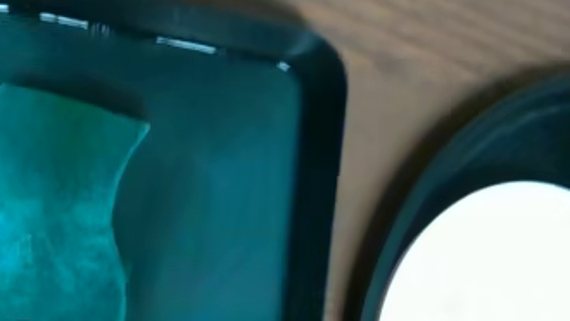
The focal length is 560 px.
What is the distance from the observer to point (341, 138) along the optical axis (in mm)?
269

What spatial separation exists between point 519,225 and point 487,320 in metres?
0.054

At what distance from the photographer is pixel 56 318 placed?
0.219 meters

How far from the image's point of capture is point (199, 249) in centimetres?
26.8

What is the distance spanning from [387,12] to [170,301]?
19.6 cm

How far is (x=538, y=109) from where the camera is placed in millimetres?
341

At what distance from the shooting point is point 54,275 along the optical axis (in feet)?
0.723

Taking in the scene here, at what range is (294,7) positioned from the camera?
11.86 inches

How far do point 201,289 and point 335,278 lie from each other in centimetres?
7.1

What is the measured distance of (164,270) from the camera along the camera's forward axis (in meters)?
0.261

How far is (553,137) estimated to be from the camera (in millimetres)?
348

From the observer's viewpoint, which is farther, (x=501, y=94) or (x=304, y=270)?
(x=501, y=94)

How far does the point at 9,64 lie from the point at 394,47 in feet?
0.663

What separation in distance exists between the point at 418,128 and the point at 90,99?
177 mm

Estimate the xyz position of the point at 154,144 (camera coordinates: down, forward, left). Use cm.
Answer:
(-0.8, 26.6, 6.3)

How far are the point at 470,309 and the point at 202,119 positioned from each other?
175mm

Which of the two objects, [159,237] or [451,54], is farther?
[451,54]

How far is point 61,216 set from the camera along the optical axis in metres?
0.224

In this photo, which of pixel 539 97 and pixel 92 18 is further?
pixel 539 97

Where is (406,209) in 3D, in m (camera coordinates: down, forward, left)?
(0.025, 0.295, -0.061)

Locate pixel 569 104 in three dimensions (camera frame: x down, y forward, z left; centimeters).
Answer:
(-3.3, 35.0, -16.7)
